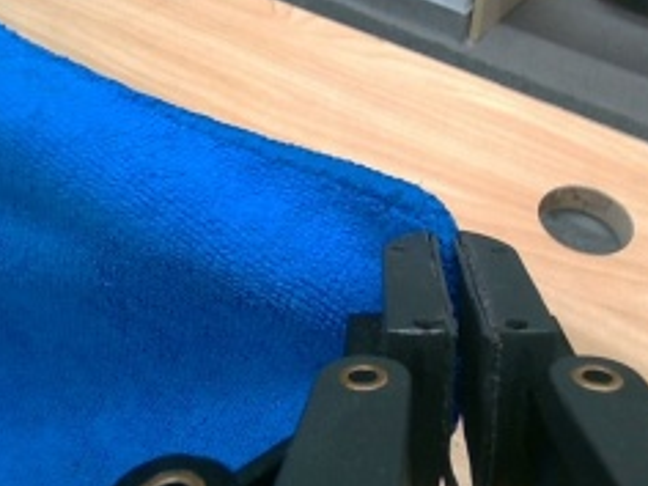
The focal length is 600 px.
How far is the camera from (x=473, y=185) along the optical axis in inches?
12.48

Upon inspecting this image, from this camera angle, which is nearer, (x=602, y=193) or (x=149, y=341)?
(x=149, y=341)

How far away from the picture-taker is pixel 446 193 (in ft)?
1.027

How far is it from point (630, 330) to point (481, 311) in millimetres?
211

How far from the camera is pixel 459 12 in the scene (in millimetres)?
1471

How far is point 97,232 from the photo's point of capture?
0.490ft

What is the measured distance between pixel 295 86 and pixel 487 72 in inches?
45.45

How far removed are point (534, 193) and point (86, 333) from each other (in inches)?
9.22

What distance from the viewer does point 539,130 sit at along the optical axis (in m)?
0.348

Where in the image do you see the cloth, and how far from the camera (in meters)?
(61, 328), 0.170 meters

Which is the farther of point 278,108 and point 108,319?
point 278,108

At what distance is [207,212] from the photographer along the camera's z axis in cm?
12.3

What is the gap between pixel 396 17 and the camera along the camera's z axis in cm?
158.0

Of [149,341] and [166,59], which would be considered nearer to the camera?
[149,341]

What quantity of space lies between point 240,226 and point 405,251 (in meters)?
0.035

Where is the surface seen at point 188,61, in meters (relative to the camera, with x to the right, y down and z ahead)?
(-0.087, -0.117, 0.398)

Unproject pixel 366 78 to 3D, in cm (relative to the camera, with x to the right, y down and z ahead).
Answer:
(2.8, -10.7, 38.6)

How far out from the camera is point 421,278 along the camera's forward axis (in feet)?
0.295
